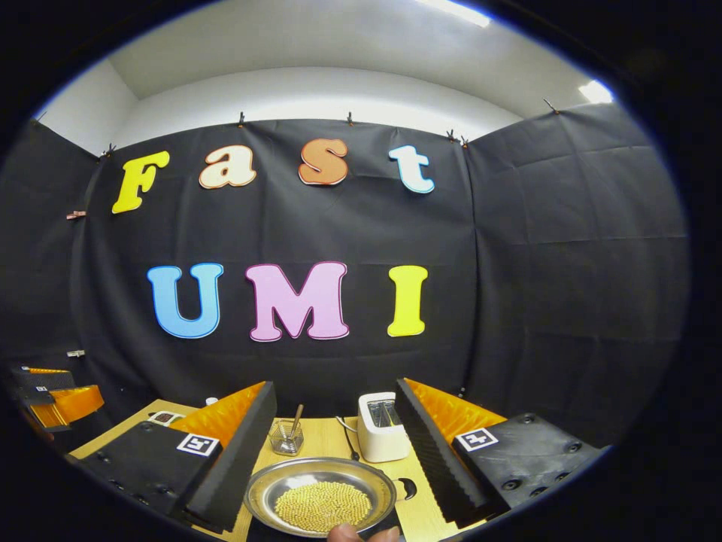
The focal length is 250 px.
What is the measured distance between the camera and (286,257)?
860 millimetres

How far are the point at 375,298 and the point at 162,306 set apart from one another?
856mm

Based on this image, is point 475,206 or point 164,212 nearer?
point 164,212

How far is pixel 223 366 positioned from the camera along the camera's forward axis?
0.74 m

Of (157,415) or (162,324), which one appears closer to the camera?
(157,415)

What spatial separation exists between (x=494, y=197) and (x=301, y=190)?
89.4 cm

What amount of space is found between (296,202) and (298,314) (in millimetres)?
490

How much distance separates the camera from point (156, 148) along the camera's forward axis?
2.242ft

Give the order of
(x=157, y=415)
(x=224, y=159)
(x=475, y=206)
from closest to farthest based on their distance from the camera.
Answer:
(x=157, y=415), (x=224, y=159), (x=475, y=206)

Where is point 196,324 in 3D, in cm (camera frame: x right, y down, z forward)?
(-61.5, 23.1, 73.8)

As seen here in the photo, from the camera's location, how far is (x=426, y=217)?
1.02 m

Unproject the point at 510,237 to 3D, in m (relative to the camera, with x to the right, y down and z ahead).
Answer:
(0.661, -0.167, 0.908)

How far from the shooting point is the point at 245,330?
0.79 m

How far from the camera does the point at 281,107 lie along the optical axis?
101.7 centimetres

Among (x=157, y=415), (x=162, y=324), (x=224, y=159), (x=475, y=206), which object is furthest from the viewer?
(x=475, y=206)

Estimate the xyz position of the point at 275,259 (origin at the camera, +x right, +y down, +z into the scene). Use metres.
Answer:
(-0.313, -0.050, 0.850)

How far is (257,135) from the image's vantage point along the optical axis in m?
0.90

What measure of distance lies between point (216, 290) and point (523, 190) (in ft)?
4.47

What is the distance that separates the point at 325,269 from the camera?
34.60 inches

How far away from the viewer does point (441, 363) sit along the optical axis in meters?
0.95

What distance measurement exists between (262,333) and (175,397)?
22.33 inches

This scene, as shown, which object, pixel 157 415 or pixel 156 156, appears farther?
pixel 156 156

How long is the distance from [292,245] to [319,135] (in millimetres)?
642
